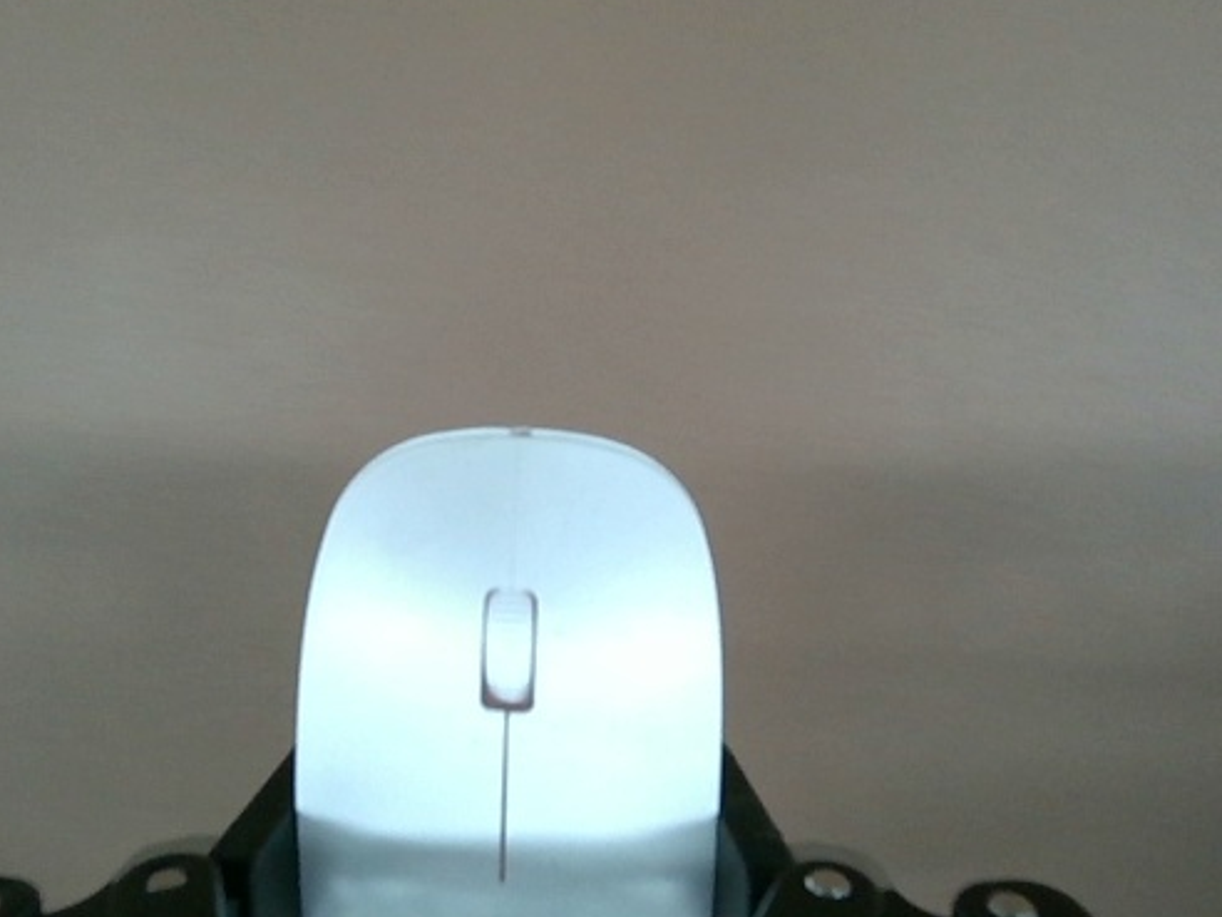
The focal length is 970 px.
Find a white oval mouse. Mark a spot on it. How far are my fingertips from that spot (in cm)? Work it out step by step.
Where the fingertips would meet: pixel (513, 819), depth ≈ 16.4 cm
White oval mouse: pixel (507, 707), depth ≈ 12.4 cm
Forward = object depth − fingertip depth = 12.4 − 16.4 = -4.0 cm
Right of the fingertips ≈ 0.2 cm
Down from the fingertips ≈ -3.0 cm
Straight-line distance = √(forward² + right² + down²) = √((-4.0)² + 0.2² + (-3.0)²) = 5.0 cm
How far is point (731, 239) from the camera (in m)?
0.266
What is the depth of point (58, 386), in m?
0.277
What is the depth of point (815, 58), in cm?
26.2
